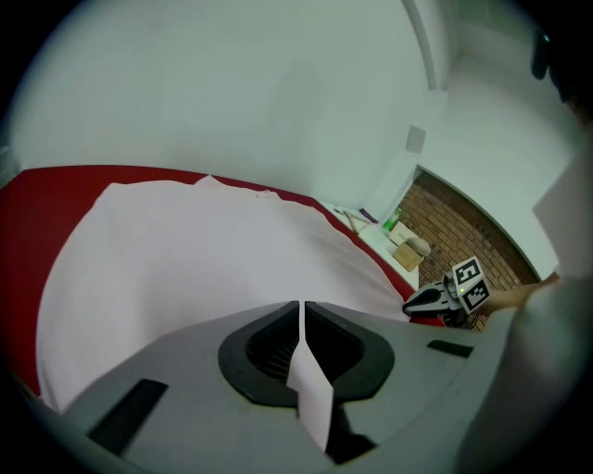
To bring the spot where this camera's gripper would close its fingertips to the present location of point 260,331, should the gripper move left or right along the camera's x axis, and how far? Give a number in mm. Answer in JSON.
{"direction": "left", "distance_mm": 28}

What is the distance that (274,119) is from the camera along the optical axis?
1.235ft

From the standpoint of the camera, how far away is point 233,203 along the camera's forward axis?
0.987 feet

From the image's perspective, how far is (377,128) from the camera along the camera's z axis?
0.637 meters

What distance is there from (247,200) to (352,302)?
32.6 centimetres

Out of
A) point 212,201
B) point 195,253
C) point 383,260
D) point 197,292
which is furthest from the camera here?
point 383,260

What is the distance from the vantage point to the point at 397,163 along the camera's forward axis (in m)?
1.002

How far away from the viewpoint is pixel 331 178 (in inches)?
27.80

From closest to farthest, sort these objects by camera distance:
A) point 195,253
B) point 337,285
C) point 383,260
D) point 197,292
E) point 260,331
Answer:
point 260,331, point 197,292, point 195,253, point 337,285, point 383,260

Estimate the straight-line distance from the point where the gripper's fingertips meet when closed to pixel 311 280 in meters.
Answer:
0.093

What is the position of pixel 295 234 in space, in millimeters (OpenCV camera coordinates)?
(-10, 0, 298)

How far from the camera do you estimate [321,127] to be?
47.8 centimetres

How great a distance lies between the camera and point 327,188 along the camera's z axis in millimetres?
742

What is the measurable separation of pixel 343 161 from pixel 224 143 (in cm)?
56.8

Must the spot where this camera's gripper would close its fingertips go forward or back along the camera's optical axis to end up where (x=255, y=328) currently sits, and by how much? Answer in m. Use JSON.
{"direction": "back", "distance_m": 0.046}

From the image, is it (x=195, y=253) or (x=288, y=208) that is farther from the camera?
(x=288, y=208)

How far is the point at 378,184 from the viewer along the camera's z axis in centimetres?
107.1

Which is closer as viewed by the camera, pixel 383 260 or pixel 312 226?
pixel 312 226

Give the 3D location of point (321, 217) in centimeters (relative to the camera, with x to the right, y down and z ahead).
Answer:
(7.3, -5.7, 45.1)

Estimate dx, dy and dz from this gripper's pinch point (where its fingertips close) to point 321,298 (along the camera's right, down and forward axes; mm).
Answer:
(20, 32, 65)

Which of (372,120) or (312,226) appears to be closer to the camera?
(312,226)

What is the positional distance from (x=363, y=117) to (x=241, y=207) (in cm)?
72.7

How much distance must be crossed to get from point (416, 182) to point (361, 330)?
1.576 metres

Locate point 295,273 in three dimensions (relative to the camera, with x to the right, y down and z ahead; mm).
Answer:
(-7, 57, 201)

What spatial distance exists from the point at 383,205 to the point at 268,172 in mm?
1071

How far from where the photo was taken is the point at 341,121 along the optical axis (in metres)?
0.504

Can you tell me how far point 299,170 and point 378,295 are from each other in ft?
1.751
